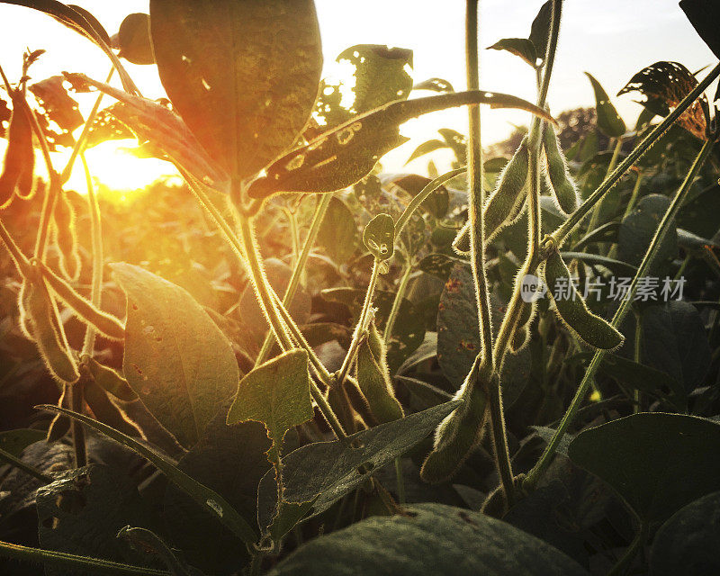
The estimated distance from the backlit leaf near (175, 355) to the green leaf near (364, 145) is one hundred thirty-three millimetres.
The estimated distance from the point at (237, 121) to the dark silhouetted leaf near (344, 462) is one hundred six millimetres.
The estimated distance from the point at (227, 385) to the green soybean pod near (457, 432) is one hundred millimetres.
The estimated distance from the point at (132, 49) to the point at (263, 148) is one hundred forty-eight millimetres.
